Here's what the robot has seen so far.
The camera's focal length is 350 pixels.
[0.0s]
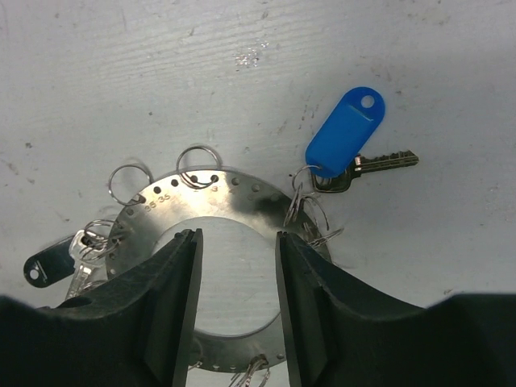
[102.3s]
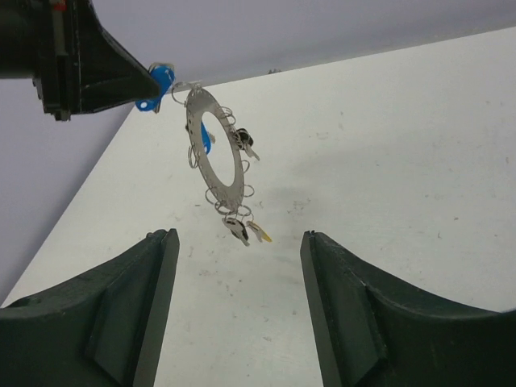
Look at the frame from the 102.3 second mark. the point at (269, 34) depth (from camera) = 76.2 centimetres
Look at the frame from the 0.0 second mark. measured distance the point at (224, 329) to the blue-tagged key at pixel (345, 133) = 14.4 centimetres
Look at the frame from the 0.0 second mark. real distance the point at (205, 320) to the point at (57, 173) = 13.0 centimetres
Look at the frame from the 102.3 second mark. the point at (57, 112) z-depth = 24.5 centimetres
